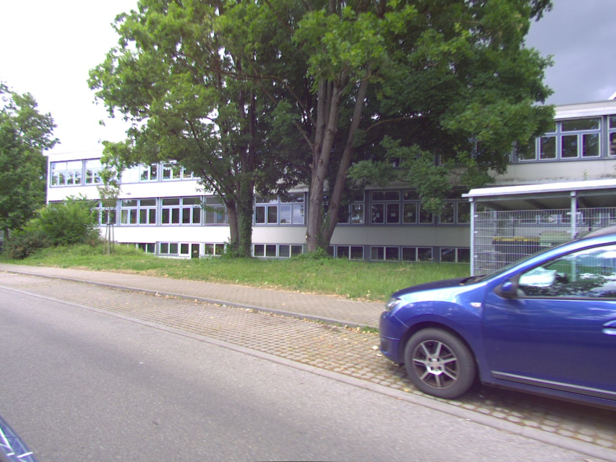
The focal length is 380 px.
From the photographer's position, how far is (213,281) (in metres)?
11.8

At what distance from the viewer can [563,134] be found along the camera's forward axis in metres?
23.7

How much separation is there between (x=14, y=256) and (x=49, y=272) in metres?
8.96

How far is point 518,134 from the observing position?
39.0 ft

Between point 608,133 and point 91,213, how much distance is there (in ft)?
110

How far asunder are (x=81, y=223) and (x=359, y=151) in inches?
749

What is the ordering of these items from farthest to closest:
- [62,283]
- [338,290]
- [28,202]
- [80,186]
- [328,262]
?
[80,186] > [28,202] > [328,262] > [62,283] > [338,290]

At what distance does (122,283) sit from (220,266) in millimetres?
4226

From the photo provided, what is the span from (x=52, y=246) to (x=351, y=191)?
61.7 ft

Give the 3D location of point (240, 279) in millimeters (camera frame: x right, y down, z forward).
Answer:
(-2075, 1461, 11769)

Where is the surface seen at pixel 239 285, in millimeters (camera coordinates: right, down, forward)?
(-1960, 1514, 10931)

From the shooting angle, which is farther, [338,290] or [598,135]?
[598,135]

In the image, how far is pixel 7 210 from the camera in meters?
22.8

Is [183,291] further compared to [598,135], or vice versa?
[598,135]

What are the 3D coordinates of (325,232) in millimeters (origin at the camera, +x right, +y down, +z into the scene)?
(760, 54, 17283)

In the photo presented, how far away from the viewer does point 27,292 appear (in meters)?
10.2

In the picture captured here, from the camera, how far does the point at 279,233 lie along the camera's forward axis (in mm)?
29686

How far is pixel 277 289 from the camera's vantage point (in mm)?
10029

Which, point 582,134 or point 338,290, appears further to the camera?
point 582,134

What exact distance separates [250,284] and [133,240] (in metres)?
27.6

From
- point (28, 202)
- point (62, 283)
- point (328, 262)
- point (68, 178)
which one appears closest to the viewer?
point (62, 283)

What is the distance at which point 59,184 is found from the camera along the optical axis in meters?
38.6

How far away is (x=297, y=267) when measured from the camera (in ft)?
47.6
